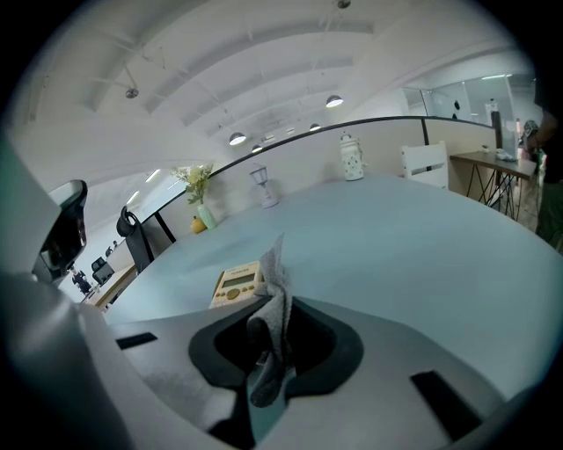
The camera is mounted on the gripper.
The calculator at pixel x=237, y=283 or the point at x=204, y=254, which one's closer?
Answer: The calculator at pixel x=237, y=283.
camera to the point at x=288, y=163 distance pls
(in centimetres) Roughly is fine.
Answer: 59 cm.
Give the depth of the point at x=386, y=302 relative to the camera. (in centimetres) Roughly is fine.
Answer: 10 cm.
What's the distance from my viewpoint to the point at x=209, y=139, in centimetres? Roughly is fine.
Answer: 382 cm.
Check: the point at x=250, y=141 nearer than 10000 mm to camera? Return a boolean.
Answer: True
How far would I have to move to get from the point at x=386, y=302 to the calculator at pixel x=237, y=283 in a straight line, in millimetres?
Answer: 177 mm.
